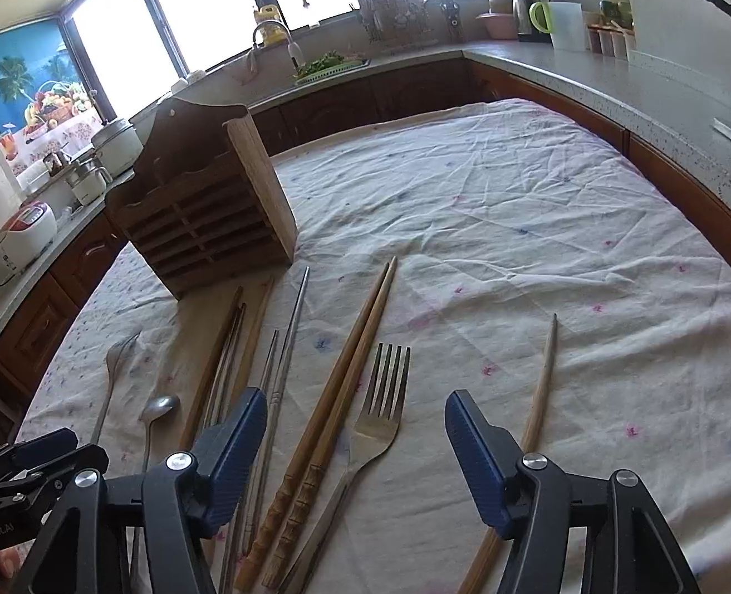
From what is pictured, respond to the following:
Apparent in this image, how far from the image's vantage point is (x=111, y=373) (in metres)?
0.261

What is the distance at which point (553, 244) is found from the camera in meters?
0.224

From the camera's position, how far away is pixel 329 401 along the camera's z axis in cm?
18.9

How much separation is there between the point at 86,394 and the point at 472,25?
5.839 ft

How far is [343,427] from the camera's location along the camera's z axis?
17.5cm

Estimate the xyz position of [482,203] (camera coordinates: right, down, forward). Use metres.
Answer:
(0.105, -0.084, 0.288)

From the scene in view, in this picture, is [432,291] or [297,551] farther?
[432,291]

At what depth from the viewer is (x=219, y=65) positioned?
5.121 feet

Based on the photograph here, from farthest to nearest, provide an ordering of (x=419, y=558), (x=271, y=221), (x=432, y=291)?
1. (x=271, y=221)
2. (x=432, y=291)
3. (x=419, y=558)

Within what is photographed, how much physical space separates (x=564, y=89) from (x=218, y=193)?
1.728ft

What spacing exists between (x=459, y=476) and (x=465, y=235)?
18.3cm

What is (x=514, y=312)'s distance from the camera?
0.195m

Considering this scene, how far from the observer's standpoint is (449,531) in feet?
0.395

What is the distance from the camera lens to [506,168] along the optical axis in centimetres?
32.2

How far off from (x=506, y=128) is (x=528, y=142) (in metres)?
0.060

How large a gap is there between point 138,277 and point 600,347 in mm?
519

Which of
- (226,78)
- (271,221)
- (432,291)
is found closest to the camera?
(432,291)

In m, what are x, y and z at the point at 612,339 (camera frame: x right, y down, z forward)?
(0.141, 0.023, 0.158)

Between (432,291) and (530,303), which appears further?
(432,291)

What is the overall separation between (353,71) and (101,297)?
108.2cm

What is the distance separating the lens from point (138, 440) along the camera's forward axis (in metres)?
0.201

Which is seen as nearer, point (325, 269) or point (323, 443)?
point (323, 443)

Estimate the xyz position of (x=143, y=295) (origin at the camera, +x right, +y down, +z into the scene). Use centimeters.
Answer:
(-27.6, -0.4, 36.4)
